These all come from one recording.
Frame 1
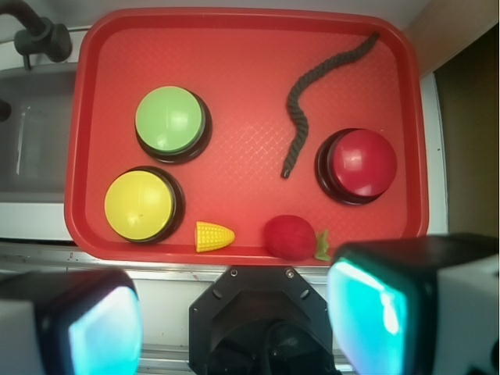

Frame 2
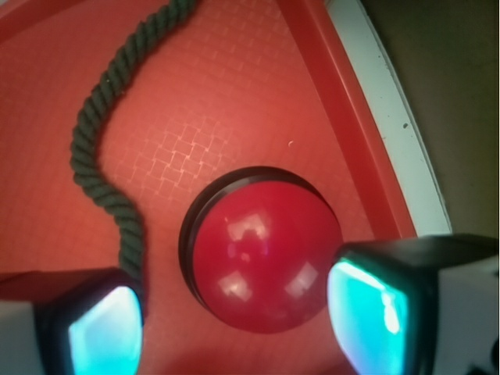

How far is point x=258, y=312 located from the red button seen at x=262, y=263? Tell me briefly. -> About 0.9 inches apart.
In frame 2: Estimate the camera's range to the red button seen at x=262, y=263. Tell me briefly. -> About 4.4 inches.
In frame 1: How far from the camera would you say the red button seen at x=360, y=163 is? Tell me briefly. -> 10.2 inches.
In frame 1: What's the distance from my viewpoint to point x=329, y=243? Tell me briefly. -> 11.4 inches from the camera.
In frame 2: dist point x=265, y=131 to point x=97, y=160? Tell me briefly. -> Estimated: 3.8 inches.
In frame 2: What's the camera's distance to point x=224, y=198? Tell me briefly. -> Roughly 4.6 inches.
